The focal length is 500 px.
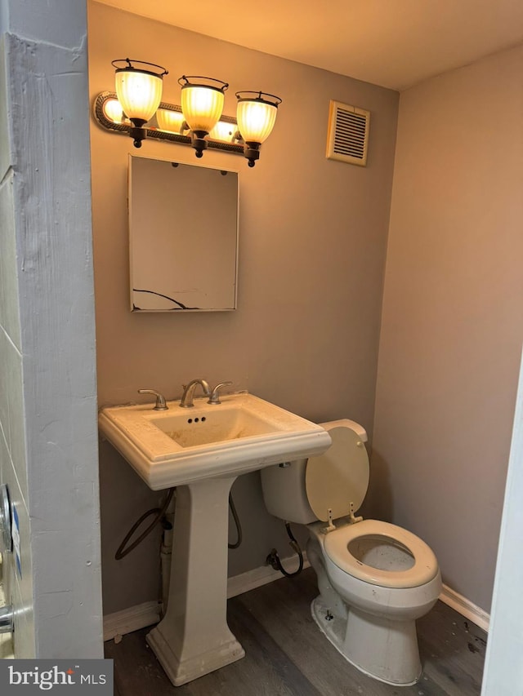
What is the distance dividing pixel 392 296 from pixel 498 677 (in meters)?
2.04

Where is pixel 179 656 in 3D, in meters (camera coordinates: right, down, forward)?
(-0.29, 1.10, 1.77)

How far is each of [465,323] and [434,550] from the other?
3.42 feet

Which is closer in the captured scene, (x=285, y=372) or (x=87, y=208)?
(x=87, y=208)

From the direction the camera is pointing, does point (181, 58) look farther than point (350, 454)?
No

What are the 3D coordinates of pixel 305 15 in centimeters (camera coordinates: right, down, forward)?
(14, -109, 163)

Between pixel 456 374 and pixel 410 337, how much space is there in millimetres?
288

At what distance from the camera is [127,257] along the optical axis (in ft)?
5.81

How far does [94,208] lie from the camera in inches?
65.9

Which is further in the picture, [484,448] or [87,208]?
[484,448]

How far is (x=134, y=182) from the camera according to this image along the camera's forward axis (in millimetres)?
1708

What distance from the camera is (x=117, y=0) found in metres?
1.56

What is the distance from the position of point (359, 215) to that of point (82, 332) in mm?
1833

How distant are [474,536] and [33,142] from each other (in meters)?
2.15

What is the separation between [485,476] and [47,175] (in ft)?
6.51

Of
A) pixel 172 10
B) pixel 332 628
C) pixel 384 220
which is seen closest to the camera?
pixel 172 10

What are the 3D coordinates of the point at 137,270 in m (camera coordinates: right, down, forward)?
(-0.44, -0.27, 1.76)

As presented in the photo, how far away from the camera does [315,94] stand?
206cm

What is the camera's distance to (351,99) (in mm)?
2162

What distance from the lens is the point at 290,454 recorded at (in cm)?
164

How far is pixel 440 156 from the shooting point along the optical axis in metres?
2.13

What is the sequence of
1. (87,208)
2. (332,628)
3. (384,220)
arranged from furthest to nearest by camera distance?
(384,220), (332,628), (87,208)

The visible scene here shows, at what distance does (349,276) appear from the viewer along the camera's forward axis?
7.59 feet
